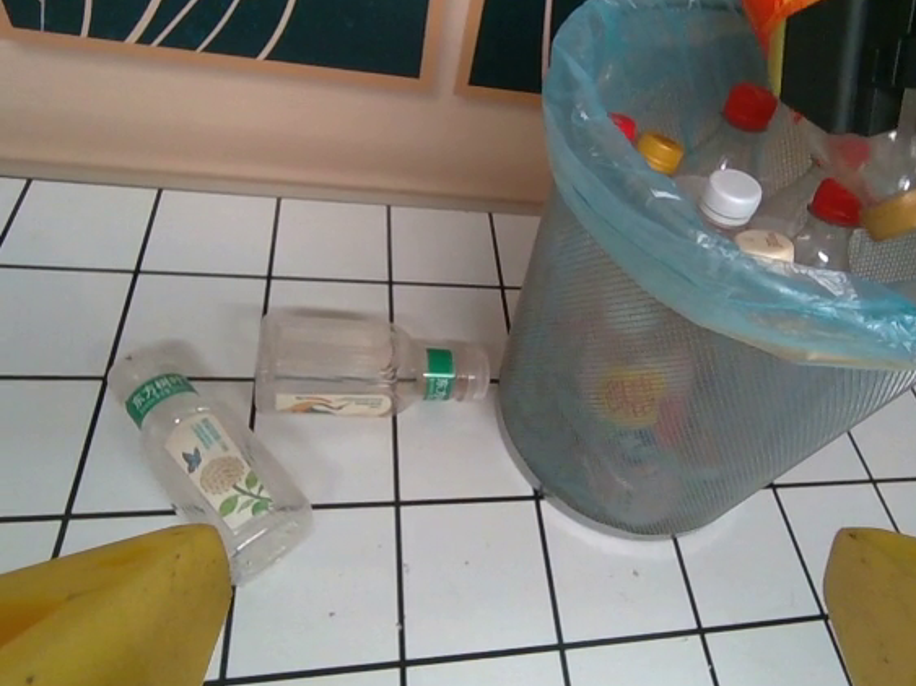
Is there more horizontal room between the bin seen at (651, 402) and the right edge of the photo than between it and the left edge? no
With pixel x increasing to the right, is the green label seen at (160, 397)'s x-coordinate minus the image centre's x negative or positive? negative
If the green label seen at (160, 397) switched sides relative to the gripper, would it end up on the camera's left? no
